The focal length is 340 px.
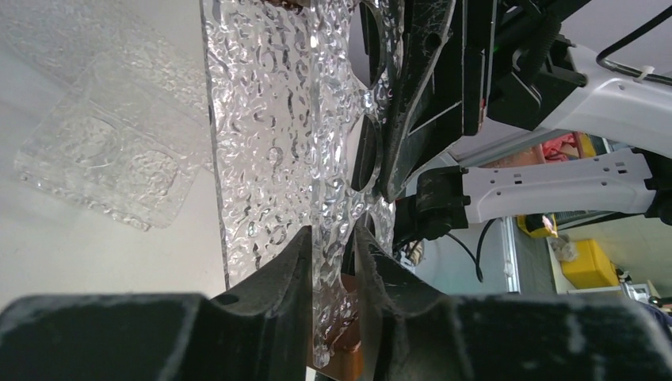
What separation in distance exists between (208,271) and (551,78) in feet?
1.143

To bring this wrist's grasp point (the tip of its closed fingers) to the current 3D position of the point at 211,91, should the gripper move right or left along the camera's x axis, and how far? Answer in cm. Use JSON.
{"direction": "left", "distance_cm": 5.3}

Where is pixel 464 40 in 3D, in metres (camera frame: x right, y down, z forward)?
(0.069, -0.082, 0.184)

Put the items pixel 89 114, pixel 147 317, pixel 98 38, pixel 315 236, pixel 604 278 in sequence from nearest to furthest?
pixel 147 317 < pixel 315 236 < pixel 89 114 < pixel 98 38 < pixel 604 278

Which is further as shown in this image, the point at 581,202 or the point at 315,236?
the point at 581,202

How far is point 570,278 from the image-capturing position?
389.4 cm

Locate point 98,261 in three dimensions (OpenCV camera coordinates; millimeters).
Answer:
(-198, 58, 279)

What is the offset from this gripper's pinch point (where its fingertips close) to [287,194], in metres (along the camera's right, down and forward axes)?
(-0.026, -0.016, 0.036)

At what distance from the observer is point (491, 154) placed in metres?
0.796

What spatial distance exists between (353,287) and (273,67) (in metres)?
0.109

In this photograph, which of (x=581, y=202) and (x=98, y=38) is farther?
(x=581, y=202)

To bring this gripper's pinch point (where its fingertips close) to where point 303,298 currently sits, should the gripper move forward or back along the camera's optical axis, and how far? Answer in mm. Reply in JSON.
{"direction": "back", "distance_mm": 39}

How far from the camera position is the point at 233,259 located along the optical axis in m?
0.167

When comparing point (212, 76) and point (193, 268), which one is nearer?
point (212, 76)

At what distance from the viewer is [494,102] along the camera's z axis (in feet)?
0.894

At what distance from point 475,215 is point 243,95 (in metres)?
0.366

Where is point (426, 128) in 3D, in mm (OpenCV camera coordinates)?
(50, -35, 192)

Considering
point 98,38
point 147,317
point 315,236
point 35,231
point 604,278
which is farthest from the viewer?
point 604,278

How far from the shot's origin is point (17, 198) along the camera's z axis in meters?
0.256

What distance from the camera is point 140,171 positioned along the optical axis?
0.323 m

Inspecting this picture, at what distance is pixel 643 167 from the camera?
1.214 ft

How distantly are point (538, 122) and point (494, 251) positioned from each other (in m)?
0.626

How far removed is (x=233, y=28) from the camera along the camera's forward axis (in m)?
0.143

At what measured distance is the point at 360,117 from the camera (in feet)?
0.477

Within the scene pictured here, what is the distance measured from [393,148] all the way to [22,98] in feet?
1.024

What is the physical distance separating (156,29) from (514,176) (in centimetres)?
46.0

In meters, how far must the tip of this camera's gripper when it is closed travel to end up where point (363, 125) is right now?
0.049
